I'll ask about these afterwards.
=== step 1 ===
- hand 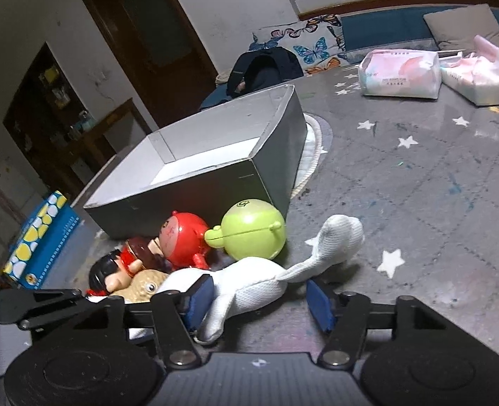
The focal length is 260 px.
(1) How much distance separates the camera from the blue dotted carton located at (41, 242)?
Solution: 41.1 cm
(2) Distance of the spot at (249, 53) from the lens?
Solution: 117.8 cm
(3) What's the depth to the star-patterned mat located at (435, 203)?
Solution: 17.0 cm
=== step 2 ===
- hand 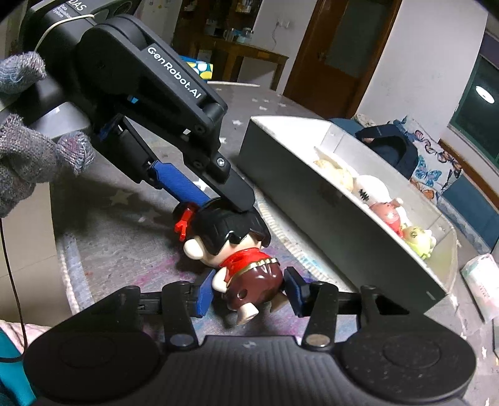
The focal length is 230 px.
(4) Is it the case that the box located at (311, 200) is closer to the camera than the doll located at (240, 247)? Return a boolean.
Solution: false
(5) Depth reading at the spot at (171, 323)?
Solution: 6.4 cm
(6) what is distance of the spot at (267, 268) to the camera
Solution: 12.5 cm
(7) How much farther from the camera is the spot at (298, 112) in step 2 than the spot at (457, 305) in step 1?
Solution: 50.3 cm
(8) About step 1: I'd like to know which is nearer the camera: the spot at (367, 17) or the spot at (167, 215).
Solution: the spot at (167, 215)
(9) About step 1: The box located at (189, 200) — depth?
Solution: 23.6 cm
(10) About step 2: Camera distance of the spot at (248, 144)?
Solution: 27.0 cm
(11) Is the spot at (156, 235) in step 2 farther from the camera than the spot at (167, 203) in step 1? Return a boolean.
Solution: false
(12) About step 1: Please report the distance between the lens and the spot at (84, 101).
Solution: 245.6 cm
